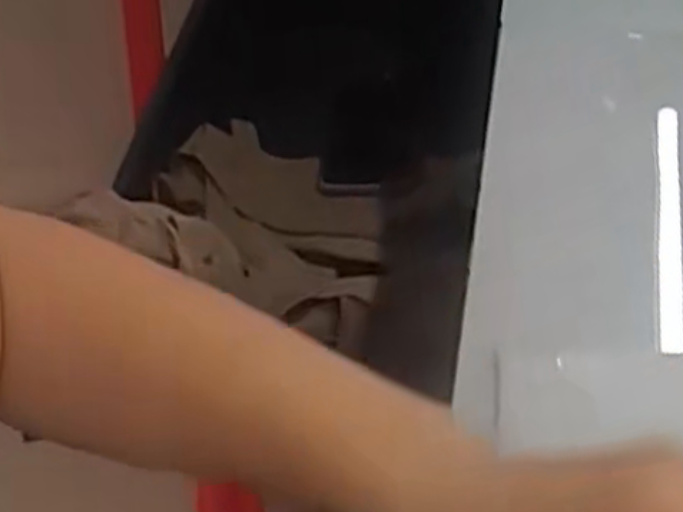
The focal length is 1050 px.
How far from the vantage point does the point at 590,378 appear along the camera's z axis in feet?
1.360

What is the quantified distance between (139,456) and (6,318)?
6.9cm

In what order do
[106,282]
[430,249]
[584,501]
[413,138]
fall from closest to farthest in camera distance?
[584,501], [106,282], [430,249], [413,138]

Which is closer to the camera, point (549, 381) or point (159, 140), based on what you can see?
point (549, 381)

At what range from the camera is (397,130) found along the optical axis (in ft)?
3.874

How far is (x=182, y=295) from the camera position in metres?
0.360

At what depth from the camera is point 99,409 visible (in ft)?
1.230

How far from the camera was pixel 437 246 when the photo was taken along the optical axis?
0.740 meters

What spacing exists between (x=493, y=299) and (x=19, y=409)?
0.625 ft

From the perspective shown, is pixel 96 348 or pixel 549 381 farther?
pixel 549 381

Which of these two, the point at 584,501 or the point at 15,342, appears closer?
the point at 584,501

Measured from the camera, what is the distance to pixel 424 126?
118.3 centimetres

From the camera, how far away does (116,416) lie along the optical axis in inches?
14.72

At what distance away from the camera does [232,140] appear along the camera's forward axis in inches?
34.46

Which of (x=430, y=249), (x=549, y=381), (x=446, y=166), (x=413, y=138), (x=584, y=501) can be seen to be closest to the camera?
(x=584, y=501)

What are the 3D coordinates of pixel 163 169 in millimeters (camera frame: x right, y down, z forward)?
(-136, -67, 815)

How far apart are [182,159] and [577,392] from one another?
0.499 metres

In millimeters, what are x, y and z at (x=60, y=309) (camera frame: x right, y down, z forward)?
(-98, 19, 374)

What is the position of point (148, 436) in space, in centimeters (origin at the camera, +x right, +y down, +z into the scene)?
(-6.8, 6.4, 37.3)

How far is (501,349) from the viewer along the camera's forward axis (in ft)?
1.381

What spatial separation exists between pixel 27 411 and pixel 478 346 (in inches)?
6.79

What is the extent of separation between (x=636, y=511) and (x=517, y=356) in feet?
0.483

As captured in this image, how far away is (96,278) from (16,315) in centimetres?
3.5
